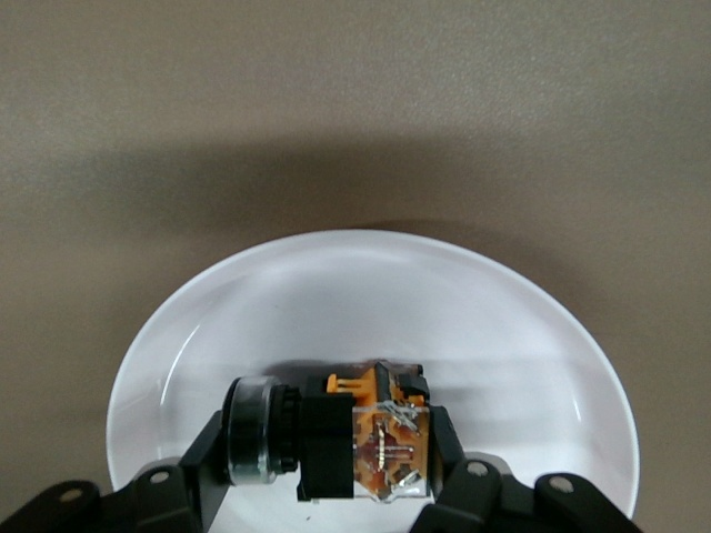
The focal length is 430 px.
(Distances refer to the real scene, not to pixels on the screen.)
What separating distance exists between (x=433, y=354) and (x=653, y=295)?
0.076 metres

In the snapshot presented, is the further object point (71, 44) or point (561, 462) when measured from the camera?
point (561, 462)

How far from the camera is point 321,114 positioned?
13.5 cm

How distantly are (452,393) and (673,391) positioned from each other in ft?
0.260

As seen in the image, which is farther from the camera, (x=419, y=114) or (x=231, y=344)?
(x=231, y=344)

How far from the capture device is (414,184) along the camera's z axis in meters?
0.139

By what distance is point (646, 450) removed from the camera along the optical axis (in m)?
0.161

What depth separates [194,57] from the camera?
13.3cm

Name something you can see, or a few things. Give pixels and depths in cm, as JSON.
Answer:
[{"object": "orange switch", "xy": [356, 439], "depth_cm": 13.2}]

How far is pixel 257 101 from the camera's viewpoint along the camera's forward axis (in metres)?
0.135

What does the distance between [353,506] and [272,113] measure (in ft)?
0.500

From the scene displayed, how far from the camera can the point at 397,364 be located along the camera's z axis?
15.3cm

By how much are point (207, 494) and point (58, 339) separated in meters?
0.092

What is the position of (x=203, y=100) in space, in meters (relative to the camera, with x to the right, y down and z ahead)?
(-0.049, -0.054, 0.137)

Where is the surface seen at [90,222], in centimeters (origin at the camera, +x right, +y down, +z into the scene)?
(-9.5, -1.6, 15.1)

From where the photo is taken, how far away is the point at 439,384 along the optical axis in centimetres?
15.5

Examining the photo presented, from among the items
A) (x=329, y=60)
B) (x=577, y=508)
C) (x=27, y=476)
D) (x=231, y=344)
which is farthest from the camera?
(x=27, y=476)

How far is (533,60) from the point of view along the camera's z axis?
126mm
